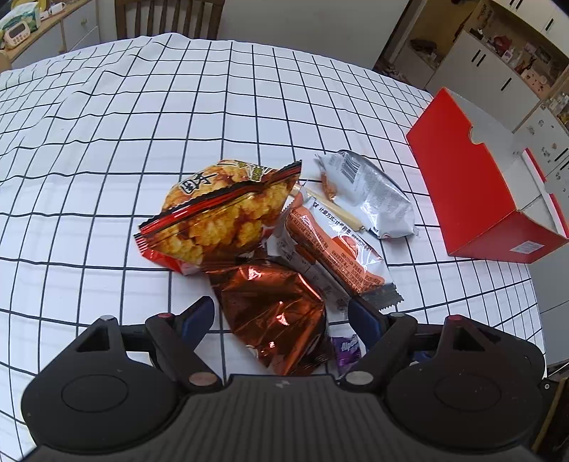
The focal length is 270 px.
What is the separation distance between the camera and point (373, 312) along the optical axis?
0.11 metres

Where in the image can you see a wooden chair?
(170,17)

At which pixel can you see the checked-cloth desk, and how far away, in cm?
[177, 106], 27.4 cm

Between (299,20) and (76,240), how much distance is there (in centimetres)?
115.3

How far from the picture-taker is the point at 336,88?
378 mm

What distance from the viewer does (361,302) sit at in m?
0.12

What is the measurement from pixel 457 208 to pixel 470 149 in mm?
72

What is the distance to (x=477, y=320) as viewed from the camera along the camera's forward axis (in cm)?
24.4

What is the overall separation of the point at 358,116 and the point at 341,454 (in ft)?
1.30

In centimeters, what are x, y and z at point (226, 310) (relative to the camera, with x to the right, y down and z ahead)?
(-3.1, 4.1, 14.5)

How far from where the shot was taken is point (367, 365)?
0.07m

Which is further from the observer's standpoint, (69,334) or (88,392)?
(69,334)

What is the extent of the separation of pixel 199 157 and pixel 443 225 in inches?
11.48

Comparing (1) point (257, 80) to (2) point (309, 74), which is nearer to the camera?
(1) point (257, 80)

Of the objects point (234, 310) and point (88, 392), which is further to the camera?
point (234, 310)

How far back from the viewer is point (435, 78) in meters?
1.87

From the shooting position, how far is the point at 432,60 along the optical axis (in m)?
1.86

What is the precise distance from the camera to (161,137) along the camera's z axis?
24.7 cm

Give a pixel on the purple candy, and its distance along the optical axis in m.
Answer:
(344,349), 0.174 m

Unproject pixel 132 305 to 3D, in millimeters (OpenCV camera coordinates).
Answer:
(-111, 51, 171)
